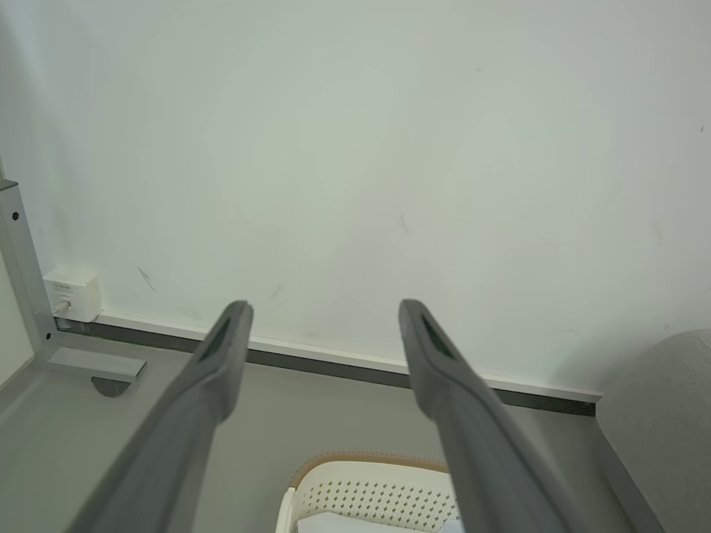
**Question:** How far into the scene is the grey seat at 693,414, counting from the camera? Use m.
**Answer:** Depth: 0.522 metres.

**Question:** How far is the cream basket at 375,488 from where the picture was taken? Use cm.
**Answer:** The cream basket at 375,488 sits about 49.1 centimetres away.

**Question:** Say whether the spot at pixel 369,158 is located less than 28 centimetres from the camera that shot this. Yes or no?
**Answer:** no

